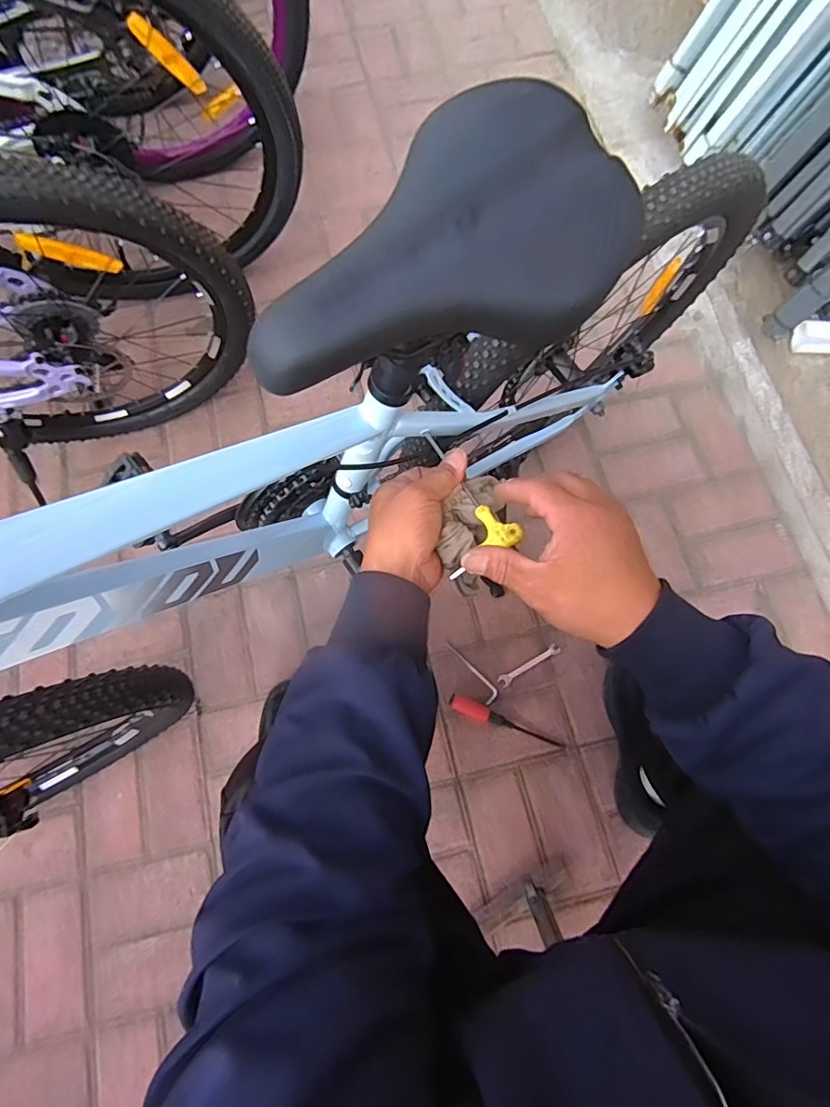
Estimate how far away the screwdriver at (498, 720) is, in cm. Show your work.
Edge pixels: (449, 700), (564, 748)
True size across the line of sight: about 20.6 cm
Apparent size = sqrt((564 - 449)^2 + (748 - 700)^2) = 125 px
Focal length: about 520 px
Depth = focal length * true size / apparent size = 520 * 20.6 / 125 = 85.7 cm
